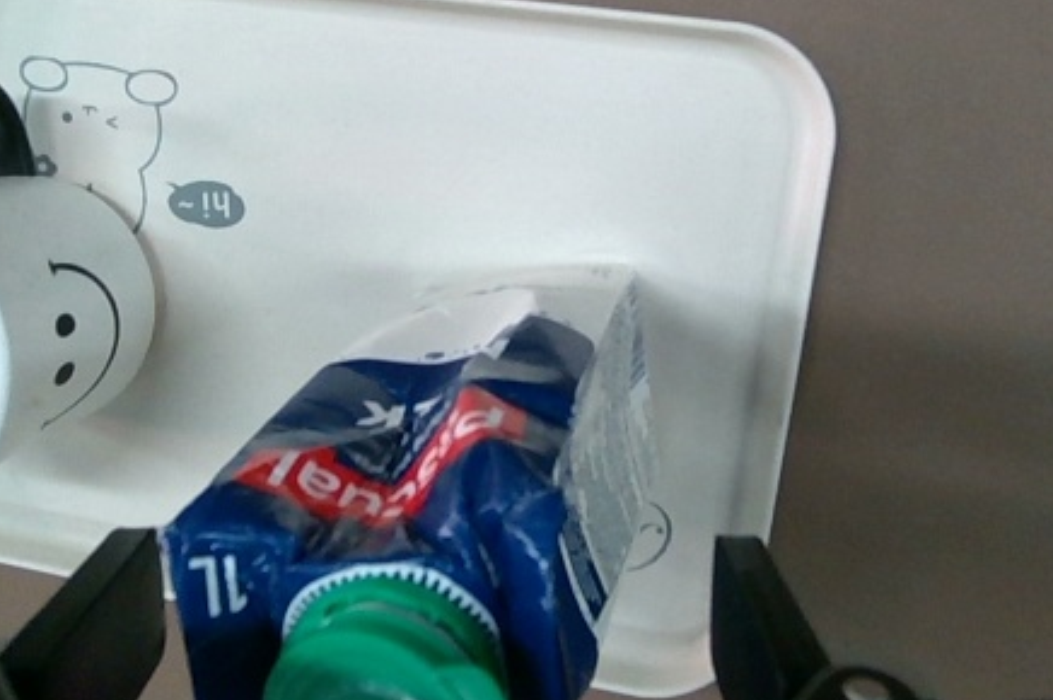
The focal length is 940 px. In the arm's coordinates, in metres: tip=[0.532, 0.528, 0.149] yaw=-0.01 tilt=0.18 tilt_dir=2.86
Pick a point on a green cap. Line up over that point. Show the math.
Green cap: at (387, 698)
Going straight down, the gripper lands at: (447, 558)
Error right in the image ~ 0.005 m, ignoring height (the point only appears left of the landing spot because of the viewpoint)
Error up in the image ~ 0.006 m, ignoring height (the point only appears below the landing spot because of the viewpoint)
Image right, in the arm's axes = (cos(yaw), sin(yaw)) = (cos(-0.01), sin(-0.01)) = (1.000, -0.010)
Image up, in the arm's axes = (-sin(yaw), cos(yaw)) = (0.010, 1.000)
Move = error right * image right + error up * image up = 0.005 * (1.000, -0.010) + 0.006 * (0.010, 1.000) = (0.005, 0.006) m
New position = tip + move = (0.532, 0.528) + (0.005, 0.006) = (0.537, 0.534) m
Distance to move = sqrt(0.005**2 + 0.006**2) = 0.008 m
Lined up already (within 0.02 m)? 0.008 < 0.02, so yes
